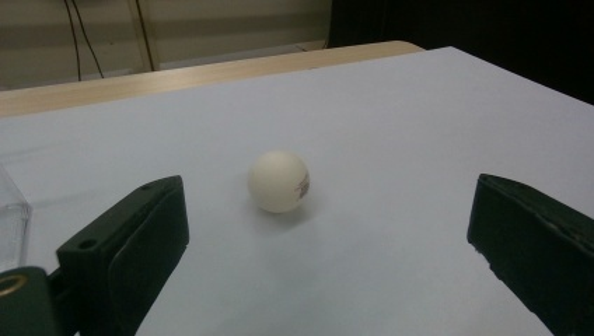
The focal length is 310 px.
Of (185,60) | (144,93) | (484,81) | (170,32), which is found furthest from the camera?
(185,60)

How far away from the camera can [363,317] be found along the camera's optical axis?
0.507 ft

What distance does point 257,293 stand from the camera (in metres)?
0.159

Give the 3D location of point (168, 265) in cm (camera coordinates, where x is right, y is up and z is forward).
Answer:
(-3.1, -2.4, 7.4)

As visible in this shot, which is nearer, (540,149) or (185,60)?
(540,149)

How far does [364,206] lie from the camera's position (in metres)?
0.213

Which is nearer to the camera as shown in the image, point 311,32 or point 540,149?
point 540,149

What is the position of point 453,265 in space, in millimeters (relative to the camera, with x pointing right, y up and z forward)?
(94, -59, 183)

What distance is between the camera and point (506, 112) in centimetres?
34.1

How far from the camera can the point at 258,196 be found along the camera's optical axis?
0.184 meters

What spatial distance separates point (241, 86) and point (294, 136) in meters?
0.104

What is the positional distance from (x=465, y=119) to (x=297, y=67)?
224mm

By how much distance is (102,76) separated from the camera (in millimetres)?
1211

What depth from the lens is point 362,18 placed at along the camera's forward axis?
126.2 centimetres

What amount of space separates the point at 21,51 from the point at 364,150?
4.511ft

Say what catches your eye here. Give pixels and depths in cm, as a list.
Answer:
- ball (279,181): 17.9 cm

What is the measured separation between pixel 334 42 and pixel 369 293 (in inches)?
53.29

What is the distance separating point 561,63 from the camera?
72.4cm
